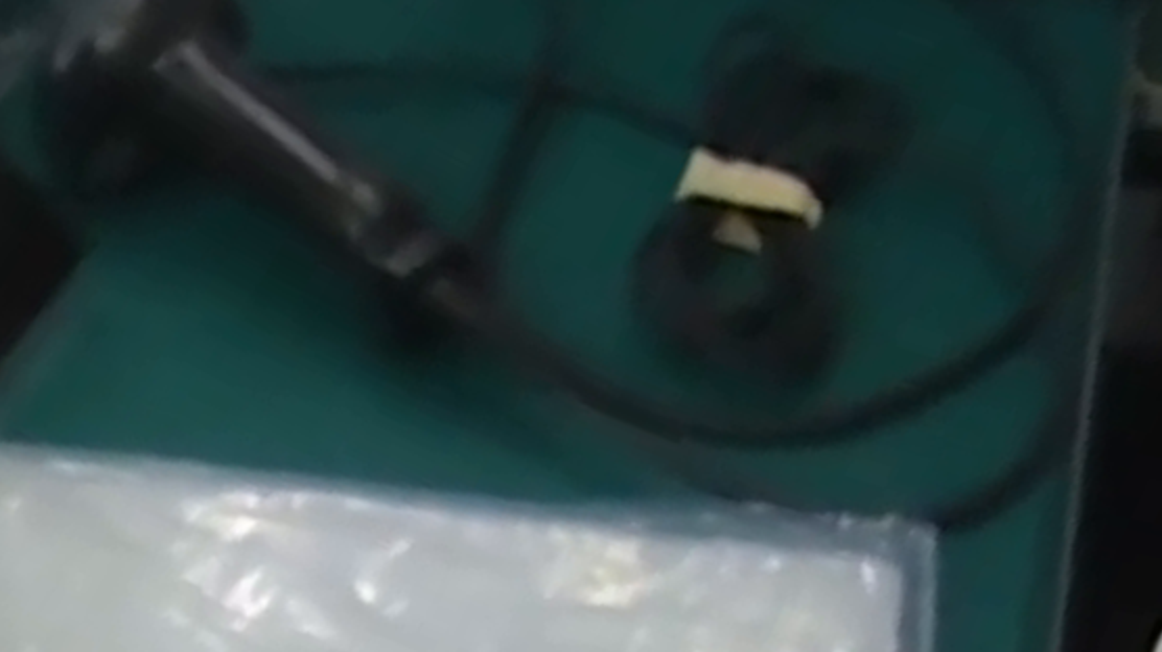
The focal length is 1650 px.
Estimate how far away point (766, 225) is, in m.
0.504
